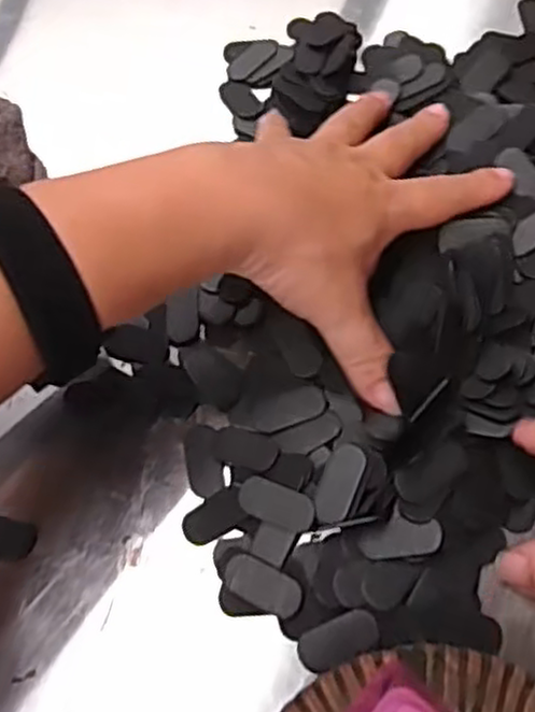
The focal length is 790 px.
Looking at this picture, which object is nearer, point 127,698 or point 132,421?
point 132,421

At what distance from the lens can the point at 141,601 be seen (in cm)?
50.9

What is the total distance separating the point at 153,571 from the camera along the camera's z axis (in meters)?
0.507

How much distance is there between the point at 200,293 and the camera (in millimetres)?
387

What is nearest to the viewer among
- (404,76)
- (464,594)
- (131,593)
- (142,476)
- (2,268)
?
(2,268)

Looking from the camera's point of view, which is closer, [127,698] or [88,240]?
[88,240]

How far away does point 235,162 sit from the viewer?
11.73 inches

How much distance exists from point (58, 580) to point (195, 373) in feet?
0.351

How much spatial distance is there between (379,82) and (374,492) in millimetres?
228

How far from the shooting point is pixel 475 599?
32.4cm

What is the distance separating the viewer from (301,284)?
31.7 centimetres

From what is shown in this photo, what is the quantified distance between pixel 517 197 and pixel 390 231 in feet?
0.271

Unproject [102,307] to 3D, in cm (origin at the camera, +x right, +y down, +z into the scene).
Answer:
(-5.7, -1.7, 27.3)

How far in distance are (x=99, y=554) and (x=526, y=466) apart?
188 mm

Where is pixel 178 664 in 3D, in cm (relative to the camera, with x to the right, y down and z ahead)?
(-5.7, 19.6, 51.8)

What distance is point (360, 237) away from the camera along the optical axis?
326 mm

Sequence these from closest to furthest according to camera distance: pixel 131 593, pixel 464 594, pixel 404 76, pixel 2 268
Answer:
pixel 2 268 → pixel 464 594 → pixel 404 76 → pixel 131 593

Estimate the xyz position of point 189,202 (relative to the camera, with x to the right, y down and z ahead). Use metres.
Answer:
(-0.028, -0.055, 0.282)

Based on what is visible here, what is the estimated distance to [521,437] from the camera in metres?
0.328

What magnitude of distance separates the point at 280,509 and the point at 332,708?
0.087 metres

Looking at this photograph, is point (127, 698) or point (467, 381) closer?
point (467, 381)

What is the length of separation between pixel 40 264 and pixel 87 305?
22 mm

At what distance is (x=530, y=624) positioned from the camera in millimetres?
321
